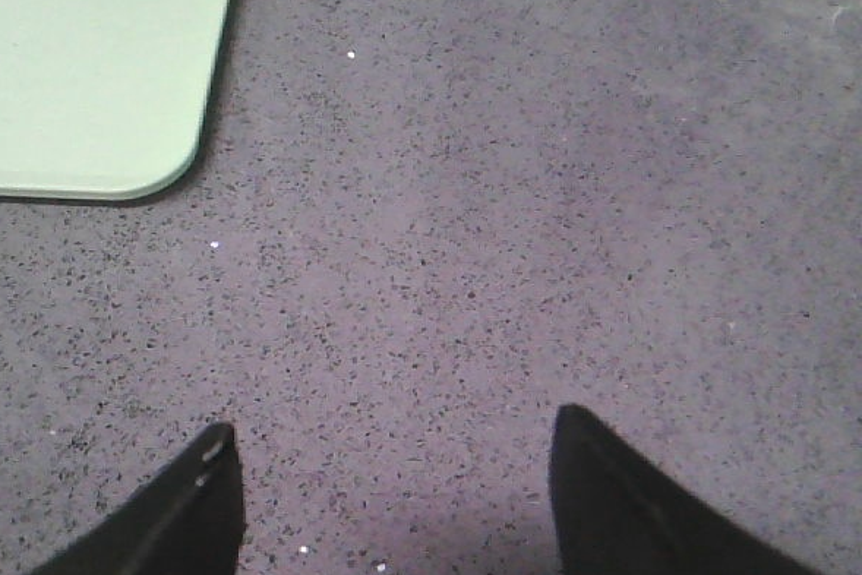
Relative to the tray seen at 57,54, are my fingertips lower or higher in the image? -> Lower
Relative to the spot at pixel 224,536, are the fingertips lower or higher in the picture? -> Higher
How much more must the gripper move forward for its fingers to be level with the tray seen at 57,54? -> 30 centimeters
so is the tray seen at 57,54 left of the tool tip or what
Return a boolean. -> True
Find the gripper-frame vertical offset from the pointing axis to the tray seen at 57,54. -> 4 centimeters up
